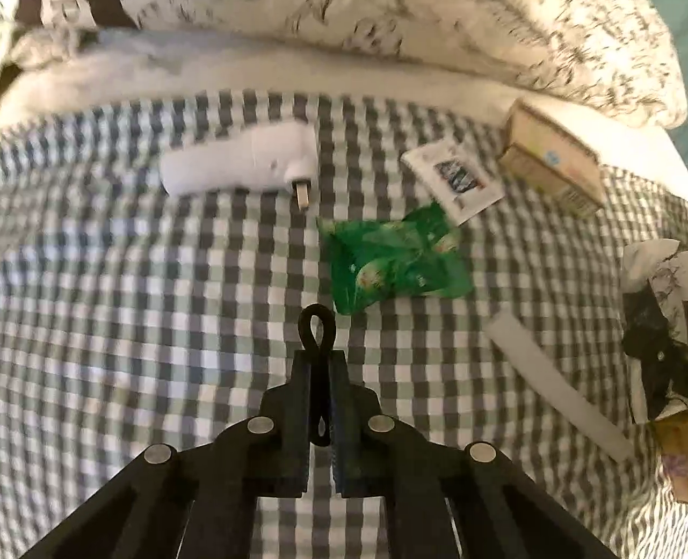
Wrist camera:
[request] Any idea how far point (112, 121) is from the green packet at (396, 259) (mm)? Return JSON.
[reply] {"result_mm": 252}
[request] How far away does the white strip sit from the point where this was shot (mm)? Return JSON.
[reply] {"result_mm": 195}
[request] Please verify whether the lens is less than 600 mm from the white sachet at (457, 178). Return JSON.
[reply] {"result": true}
[request] is point (107, 46) nearer to camera compared to the checked bed sheet at (114, 285)
Return JSON.
[reply] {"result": false}
